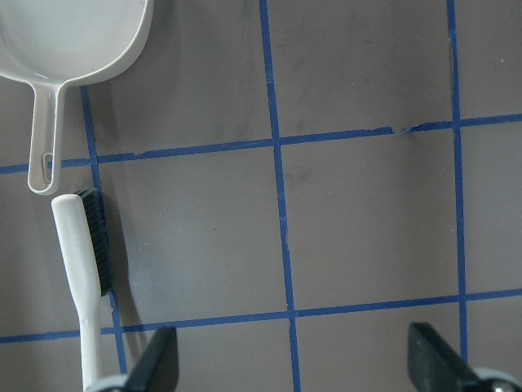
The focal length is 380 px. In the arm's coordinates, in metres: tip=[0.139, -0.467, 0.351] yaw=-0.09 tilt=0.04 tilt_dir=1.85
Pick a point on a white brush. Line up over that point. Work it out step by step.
White brush: pixel (77, 269)
Where the gripper would land: (276, 224)
Offset right in the image ≈ -0.245 m
Offset up in the image ≈ -0.043 m
Image right, in the arm's axes = (cos(yaw), sin(yaw)) = (cos(-0.09), sin(-0.09)) = (0.996, -0.090)
Image up, in the arm's axes = (-sin(yaw), cos(yaw)) = (0.090, 0.996)
Move = offset right · image right + offset up · image up = -0.245 · (0.996, -0.090) + (-0.043) · (0.090, 0.996) = (-0.248, -0.021) m
Target = tip + move = (0.139, -0.467) + (-0.248, -0.021) = (-0.109, -0.488) m
Length of the move = √((-0.248)² + (-0.021)²) = 0.249 m
Lined up already (within 0.02 m)? 0.249 ≥ 0.02, so no
